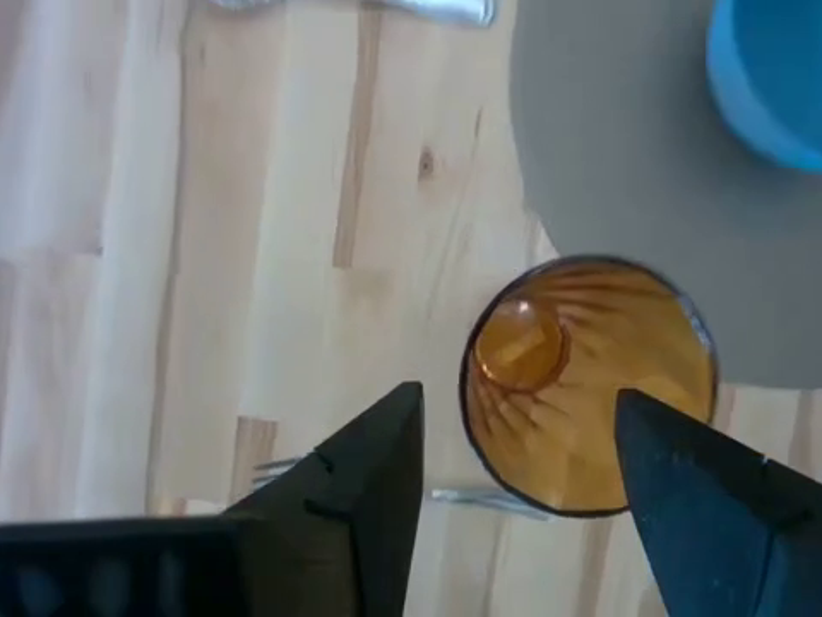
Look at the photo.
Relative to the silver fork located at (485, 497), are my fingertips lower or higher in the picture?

In the picture, the fingertips appear higher than the silver fork located at (485, 497).

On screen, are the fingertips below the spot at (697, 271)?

Yes.

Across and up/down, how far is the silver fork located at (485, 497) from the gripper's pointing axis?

You'd move 0.006 m left and 0.171 m down.

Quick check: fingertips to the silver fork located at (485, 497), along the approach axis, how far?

0.190 m along the approach axis.

